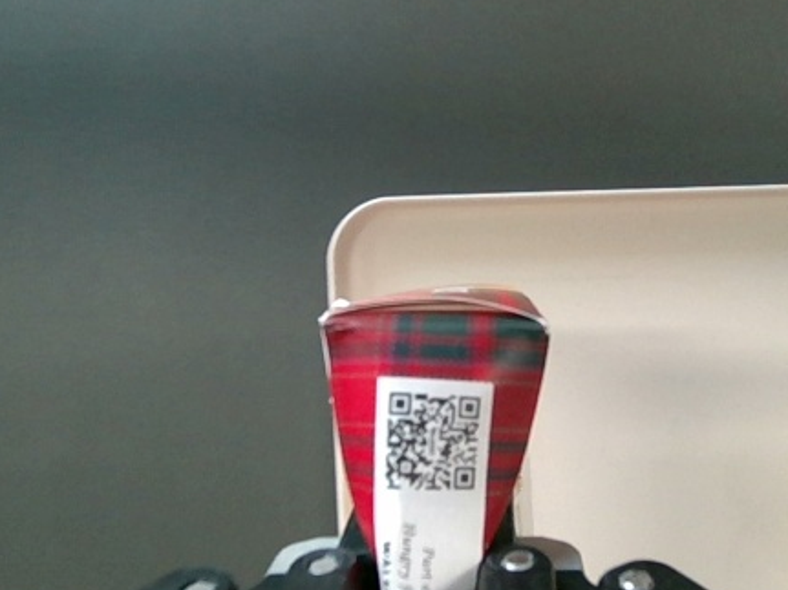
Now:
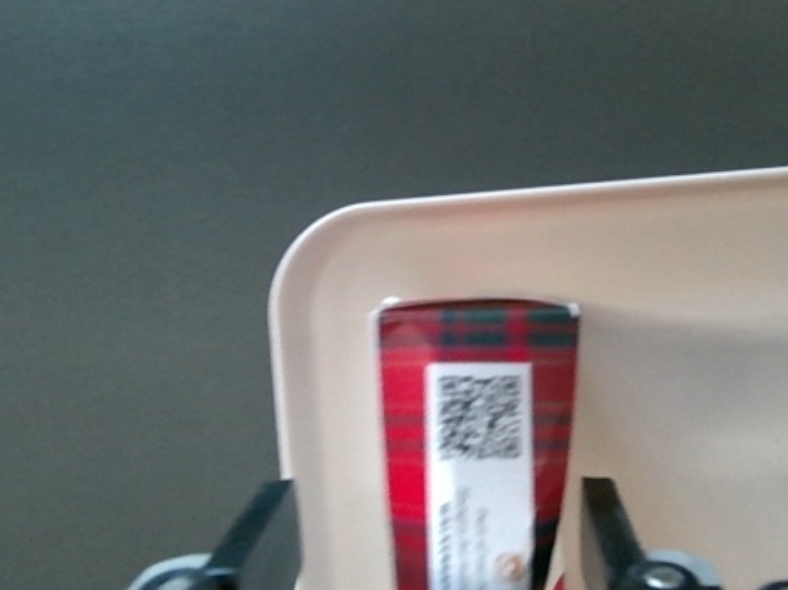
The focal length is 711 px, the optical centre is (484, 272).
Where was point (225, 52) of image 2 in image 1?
[299, 97]
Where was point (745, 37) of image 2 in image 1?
[615, 110]
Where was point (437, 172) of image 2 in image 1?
[428, 180]
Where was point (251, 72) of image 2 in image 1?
[315, 111]
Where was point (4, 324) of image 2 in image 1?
[150, 260]
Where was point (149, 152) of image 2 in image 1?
[247, 157]
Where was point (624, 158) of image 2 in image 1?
[540, 178]
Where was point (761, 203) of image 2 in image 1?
[619, 209]
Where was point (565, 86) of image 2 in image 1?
[508, 133]
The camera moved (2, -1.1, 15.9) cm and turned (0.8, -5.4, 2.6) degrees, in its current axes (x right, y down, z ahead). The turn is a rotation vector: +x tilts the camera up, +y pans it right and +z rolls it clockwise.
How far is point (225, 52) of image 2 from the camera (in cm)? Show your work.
Same point in image 1: (299, 97)
Lens distortion: small
Without the rotation = (299, 97) rotated by (-0.8, 5.4, -2.6) degrees = (362, 118)
Parallax in x = 362 - 225 = 137 px
Pixels from centre = 362 - 484 = -122 px
Depth = (focal length * move right - pixels from centre * move ahead) / parallax = (711 * 2 - (-122) * 15.9) / 137 = (1422 - (-1939.8)) / 137 = 3361.8 / 137 = 24.5 cm
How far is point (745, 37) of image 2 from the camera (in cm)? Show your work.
Same point in image 1: (615, 110)
Lens distortion: small
Without the rotation = (615, 110) rotated by (-0.8, 5.4, -2.6) degrees = (678, 110)
Parallax in y = 110 - 37 = 73 px
Pixels from centre = 110 - 272 = -162 px
Depth = (focal length * move down - pixels from centre * move ahead) / parallax = (711 * (-1.1) - (-162) * 15.9) / 73 = (-782.1 - (-2575.8)) / 73 = 1793.7 / 73 = 24.6 cm
